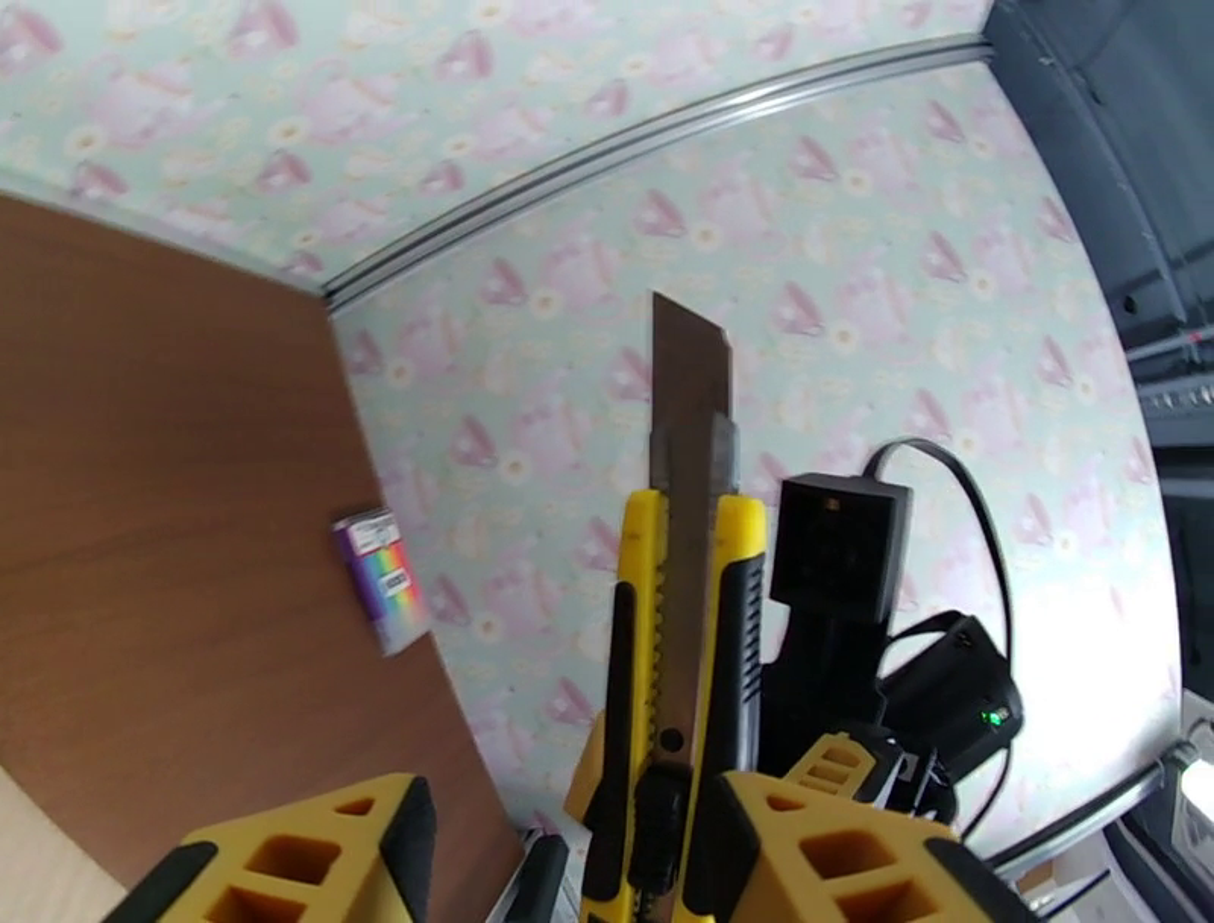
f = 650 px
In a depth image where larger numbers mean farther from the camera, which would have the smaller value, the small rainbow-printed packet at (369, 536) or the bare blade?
the bare blade

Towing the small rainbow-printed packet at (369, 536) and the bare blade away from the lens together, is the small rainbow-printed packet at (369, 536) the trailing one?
no

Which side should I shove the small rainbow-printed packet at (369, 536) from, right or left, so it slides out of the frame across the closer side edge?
right

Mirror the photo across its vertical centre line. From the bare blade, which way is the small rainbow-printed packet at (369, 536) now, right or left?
right

